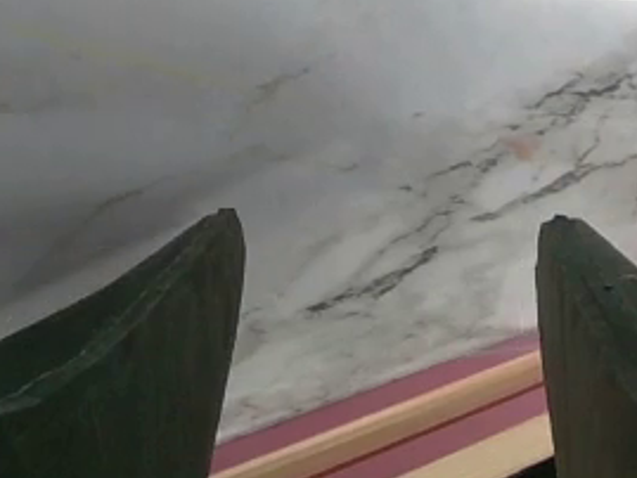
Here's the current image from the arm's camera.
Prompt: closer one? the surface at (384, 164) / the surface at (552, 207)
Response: The surface at (384, 164) is closer to the camera.

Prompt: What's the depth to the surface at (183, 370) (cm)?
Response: Around 12.0 centimetres.

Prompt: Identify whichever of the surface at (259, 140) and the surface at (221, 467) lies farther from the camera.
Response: It's the surface at (221, 467).

